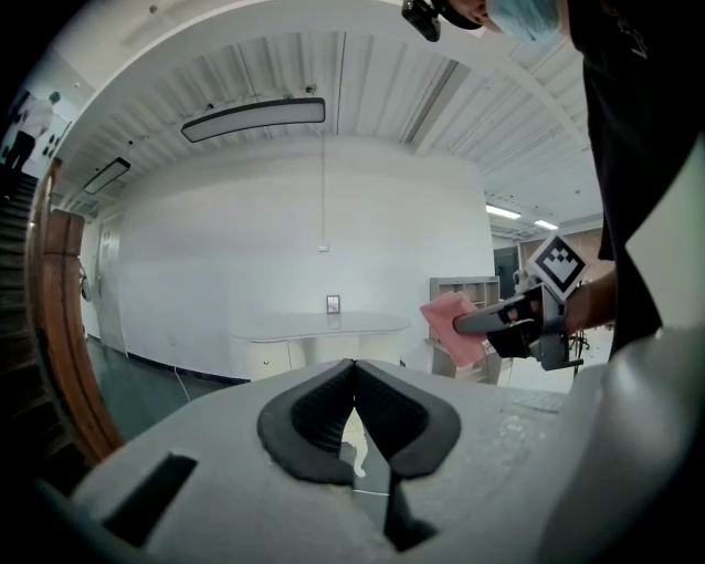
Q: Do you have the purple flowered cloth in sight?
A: No
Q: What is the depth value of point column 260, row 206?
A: Approximately 1.35 m
